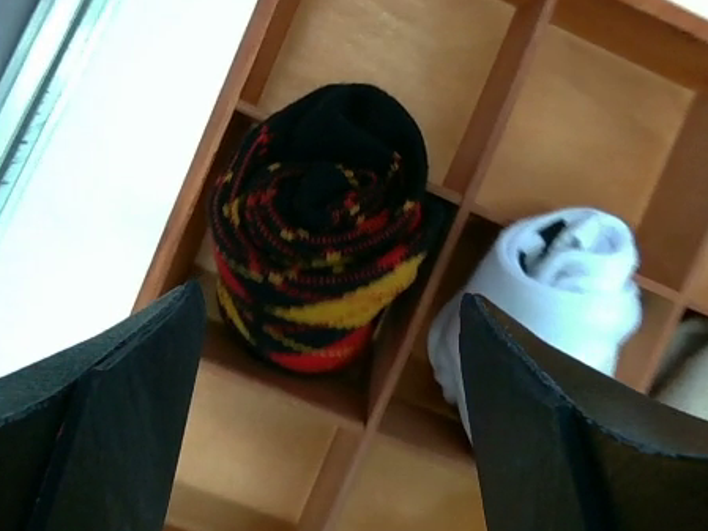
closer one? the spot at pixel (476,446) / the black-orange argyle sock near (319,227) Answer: The spot at pixel (476,446) is nearer.
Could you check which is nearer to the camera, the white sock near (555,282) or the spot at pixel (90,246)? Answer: Pretty sure it's the white sock near (555,282).
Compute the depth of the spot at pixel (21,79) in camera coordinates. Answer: It's 10.0 inches away.
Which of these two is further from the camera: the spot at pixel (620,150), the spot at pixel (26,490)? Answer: It's the spot at pixel (620,150).
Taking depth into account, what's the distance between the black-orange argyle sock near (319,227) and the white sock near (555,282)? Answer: I'd say 2.8 inches.
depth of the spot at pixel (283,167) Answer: 7.0 inches, roughly.
